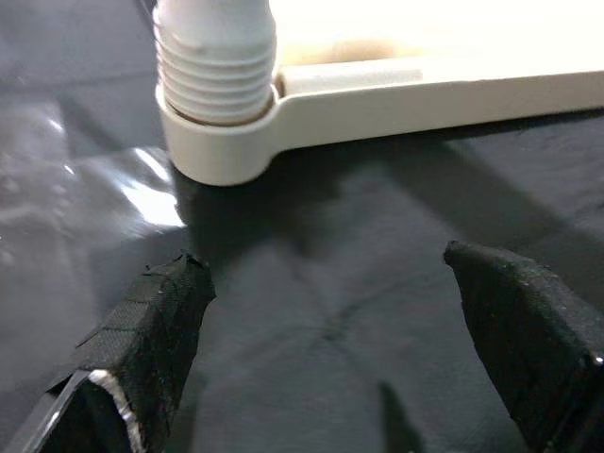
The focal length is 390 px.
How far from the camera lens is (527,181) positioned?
0.793 ft

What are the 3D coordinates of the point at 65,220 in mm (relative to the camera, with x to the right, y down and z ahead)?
(-111, -3, 175)

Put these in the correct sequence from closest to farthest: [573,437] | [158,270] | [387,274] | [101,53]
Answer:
[573,437] < [158,270] < [387,274] < [101,53]

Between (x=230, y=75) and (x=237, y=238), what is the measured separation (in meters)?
0.074

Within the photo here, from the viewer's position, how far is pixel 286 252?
0.183 metres

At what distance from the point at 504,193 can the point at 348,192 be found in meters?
0.100

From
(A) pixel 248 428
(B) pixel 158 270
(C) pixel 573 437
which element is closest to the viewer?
(C) pixel 573 437

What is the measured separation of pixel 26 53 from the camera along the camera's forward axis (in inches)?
9.62

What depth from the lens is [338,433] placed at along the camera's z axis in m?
0.140

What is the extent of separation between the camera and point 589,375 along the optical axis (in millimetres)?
64

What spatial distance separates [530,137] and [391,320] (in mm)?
186

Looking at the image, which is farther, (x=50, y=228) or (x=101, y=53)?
(x=101, y=53)

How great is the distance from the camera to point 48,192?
0.599ft

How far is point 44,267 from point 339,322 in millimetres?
127

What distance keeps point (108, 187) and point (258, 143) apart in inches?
3.12

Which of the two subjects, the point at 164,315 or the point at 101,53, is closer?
the point at 164,315

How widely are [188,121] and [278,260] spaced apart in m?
0.073

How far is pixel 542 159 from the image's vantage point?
0.839ft

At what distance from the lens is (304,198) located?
0.665ft

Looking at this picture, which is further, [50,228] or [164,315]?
[50,228]

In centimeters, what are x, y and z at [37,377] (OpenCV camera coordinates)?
(-9.5, 5.3, 13.5)

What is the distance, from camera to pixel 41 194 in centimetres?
18.1

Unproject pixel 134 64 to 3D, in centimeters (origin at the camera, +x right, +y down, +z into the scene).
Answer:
(-11.5, -10.9, 25.3)
